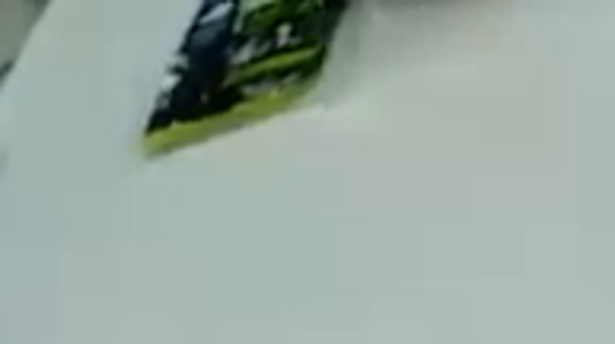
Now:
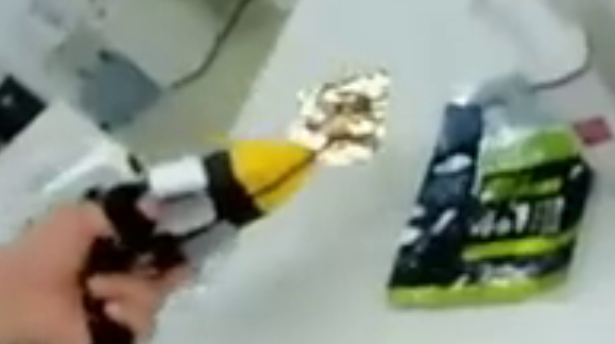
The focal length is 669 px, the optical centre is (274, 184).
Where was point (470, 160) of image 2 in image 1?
[233, 4]
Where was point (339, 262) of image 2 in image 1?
[106, 121]
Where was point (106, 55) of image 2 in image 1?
out of view
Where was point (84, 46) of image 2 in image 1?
out of view
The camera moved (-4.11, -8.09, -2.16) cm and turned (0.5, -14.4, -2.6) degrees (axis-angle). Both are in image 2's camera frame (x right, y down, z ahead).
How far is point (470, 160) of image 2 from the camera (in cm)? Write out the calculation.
Same point in image 1: (233, 4)
Lens distortion: small
Corrected for the turn = (233, 4) rotated by (-0.5, 14.4, 2.6) degrees = (411, 9)
Parallax in y = 9 - 160 = -151 px
Pixels from centre = 9 - 184 = -175 px
Depth = (focal length · move down - pixels from centre · move ahead) / parallax = (669 · (-8.09) - (-175) · (-2.16)) / (-151) = (-5412.21 - 378) / (-151) = -5790.21 / (-151) = 38.3 cm
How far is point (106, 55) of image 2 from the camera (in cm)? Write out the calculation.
Same point in image 1: out of view, so can't triangulate
Depth ≈ 425.2 cm
